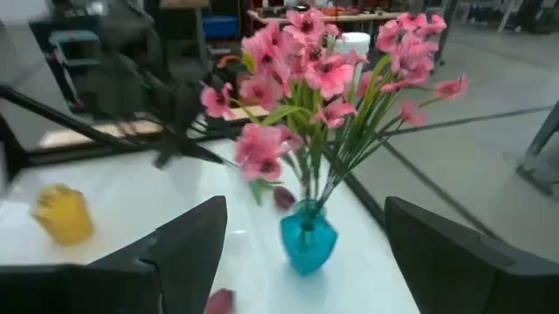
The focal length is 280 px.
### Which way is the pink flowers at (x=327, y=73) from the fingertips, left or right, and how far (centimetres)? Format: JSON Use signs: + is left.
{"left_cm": -2.6}

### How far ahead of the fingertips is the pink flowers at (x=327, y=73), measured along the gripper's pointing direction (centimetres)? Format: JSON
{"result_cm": 13.5}

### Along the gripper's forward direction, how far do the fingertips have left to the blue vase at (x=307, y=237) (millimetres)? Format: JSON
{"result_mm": 245}

